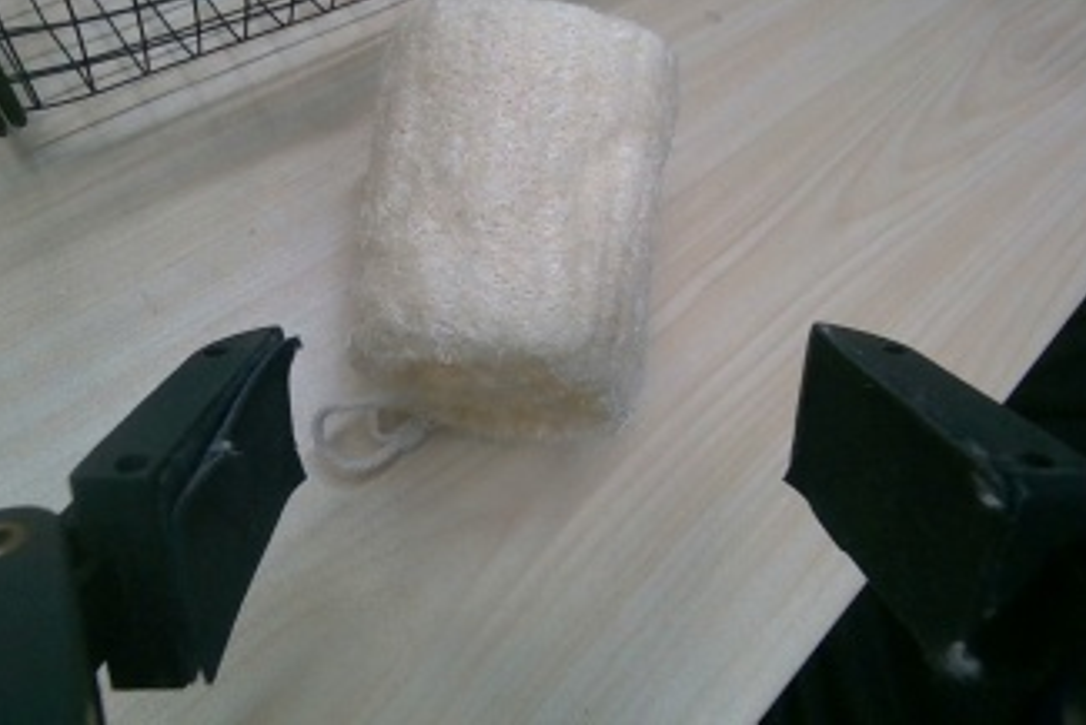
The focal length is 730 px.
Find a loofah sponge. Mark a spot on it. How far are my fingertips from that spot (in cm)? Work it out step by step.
Where the fingertips would meet: pixel (536, 372), depth ≈ 11.4 cm
Loofah sponge: pixel (512, 205), depth ≈ 12.6 cm
Ahead = object depth − fingertip depth = 12.6 − 11.4 = 1.2 cm
Right of the fingertips ≈ -0.3 cm
Down from the fingertips ≈ -2.8 cm
Straight-line distance = √(ahead² + right² + down²) = √(1.2² + (-0.3)² + (-2.8)²) = 3.1 cm
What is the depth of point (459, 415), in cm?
15.2
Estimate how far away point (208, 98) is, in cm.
18.7
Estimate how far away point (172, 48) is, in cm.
19.0
